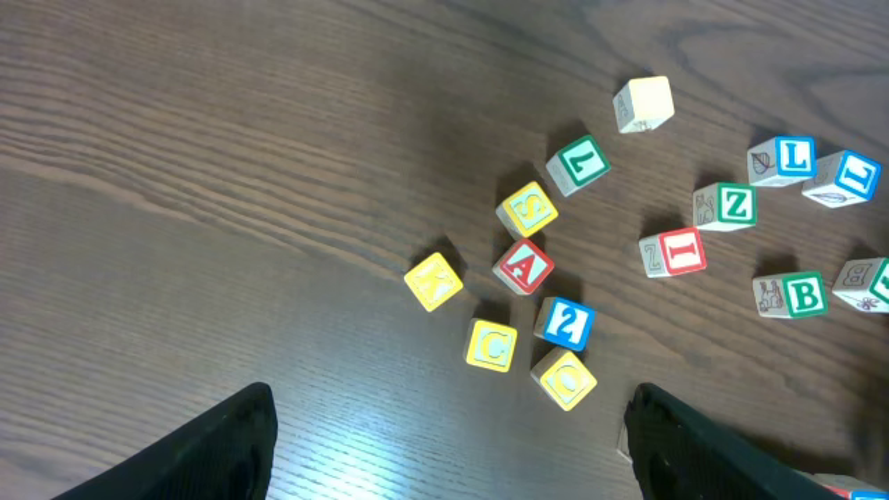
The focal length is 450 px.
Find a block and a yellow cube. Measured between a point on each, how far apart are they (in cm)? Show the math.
Block: pixel (643, 99), depth ≈ 32.6 cm
Yellow cube: pixel (434, 282), depth ≈ 30.6 cm
Gap across the image ≈ 20.1 cm
Depth gap = 32.6 - 30.6 = 2.0 cm
Distance = √(gap across the image² + depth gap²) = √(20.1² + 2.0²) = 20.2 cm
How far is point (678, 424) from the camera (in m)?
0.075
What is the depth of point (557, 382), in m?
0.303
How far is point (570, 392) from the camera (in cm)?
30.3
